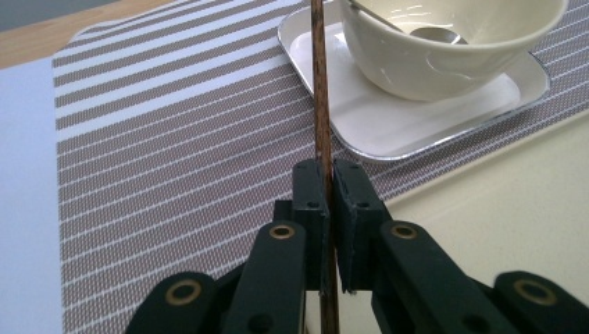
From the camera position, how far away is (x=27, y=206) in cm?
18.3

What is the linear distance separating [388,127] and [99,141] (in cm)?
19.5

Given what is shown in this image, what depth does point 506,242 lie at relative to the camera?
157 millimetres

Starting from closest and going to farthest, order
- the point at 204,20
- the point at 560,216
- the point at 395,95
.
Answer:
the point at 560,216, the point at 395,95, the point at 204,20

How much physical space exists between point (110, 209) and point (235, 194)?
0.075m

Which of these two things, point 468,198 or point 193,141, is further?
point 193,141

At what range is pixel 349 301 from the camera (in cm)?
14.2

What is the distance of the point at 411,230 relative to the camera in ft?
0.222

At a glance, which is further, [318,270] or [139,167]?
[139,167]

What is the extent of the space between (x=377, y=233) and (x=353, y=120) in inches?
5.49

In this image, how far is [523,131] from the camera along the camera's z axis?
193 millimetres

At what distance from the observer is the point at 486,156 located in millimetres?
169

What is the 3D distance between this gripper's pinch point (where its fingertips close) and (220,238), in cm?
8.1

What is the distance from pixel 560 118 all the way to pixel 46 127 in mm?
353

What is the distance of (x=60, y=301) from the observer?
0.155 meters

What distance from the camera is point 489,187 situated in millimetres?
172

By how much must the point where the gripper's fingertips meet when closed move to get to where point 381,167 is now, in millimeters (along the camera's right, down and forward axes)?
(43, -7, 71)

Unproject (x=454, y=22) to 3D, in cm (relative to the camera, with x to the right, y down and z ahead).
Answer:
(11.7, -10.5, 21.9)

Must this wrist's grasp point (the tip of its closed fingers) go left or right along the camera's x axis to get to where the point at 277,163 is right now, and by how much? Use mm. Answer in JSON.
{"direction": "left", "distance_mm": 21}

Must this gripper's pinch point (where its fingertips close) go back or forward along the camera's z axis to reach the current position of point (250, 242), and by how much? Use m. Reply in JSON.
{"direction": "forward", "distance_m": 0.052}

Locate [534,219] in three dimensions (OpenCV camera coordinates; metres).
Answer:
(0.130, 0.028, 0.163)

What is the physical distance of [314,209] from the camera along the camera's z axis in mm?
73

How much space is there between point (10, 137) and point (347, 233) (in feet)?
0.839

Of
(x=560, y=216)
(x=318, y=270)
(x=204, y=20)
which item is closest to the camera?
(x=318, y=270)

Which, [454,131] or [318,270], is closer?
[318,270]

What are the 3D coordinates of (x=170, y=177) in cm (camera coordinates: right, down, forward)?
(-7.8, 0.6, 18.8)
